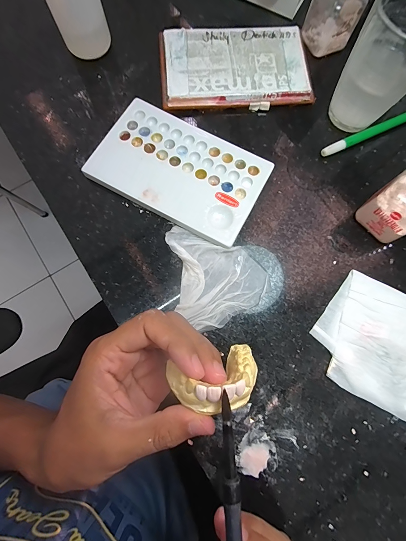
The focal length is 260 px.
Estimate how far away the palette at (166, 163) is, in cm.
24.9
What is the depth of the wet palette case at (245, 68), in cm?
27.4
